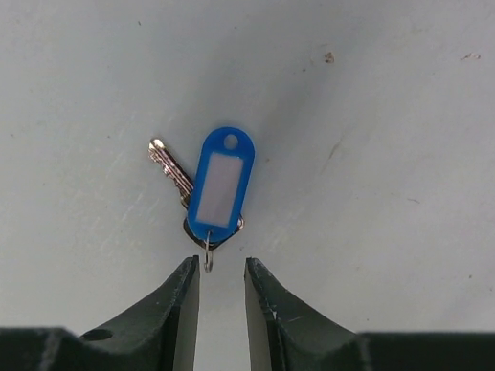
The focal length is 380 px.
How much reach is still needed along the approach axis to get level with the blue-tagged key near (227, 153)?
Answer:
3.9 centimeters
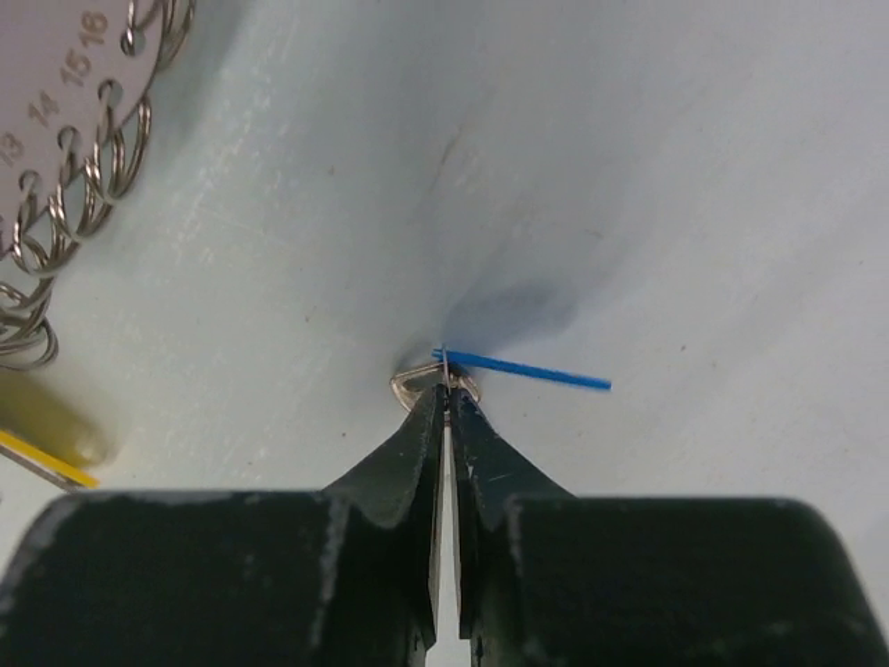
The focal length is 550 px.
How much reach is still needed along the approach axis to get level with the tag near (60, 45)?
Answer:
0.8 centimeters
